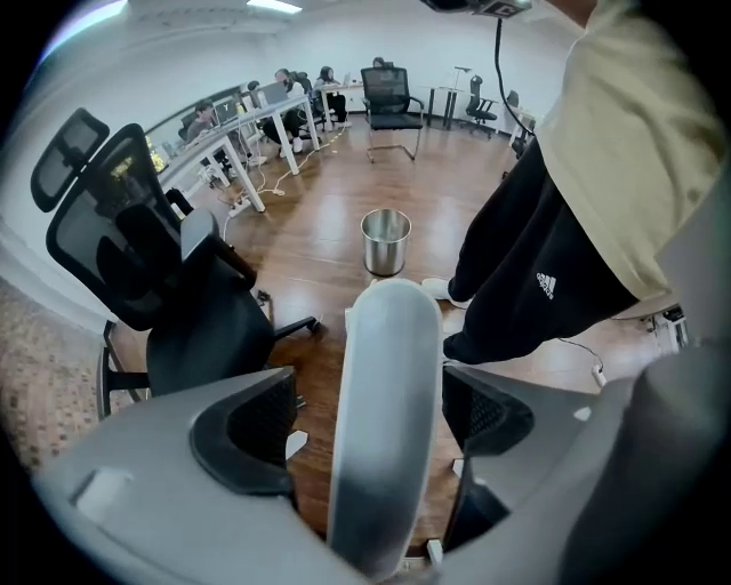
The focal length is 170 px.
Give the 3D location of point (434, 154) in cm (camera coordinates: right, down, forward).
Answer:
(79.8, -160.0, 173.2)

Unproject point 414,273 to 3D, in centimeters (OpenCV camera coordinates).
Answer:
(26.1, -7.2, 98.2)

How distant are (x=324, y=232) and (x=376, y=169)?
3.184 ft

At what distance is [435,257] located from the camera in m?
1.027

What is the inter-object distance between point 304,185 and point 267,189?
1.470 feet

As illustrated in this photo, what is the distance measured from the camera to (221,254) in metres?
0.339

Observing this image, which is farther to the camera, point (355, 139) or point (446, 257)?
point (355, 139)

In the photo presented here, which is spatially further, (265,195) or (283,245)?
(265,195)

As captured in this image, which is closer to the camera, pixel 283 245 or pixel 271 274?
pixel 271 274

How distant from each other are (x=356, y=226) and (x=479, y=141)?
3.021 m

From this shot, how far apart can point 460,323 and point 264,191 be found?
2.096 metres

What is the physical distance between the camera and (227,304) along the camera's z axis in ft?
1.219

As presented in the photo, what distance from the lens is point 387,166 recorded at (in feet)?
5.197

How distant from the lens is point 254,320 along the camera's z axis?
0.357 metres

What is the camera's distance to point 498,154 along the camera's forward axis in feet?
6.159

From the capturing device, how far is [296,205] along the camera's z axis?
1.345 metres

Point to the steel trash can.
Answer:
[385, 240]

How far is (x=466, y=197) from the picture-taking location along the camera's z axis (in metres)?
1.310
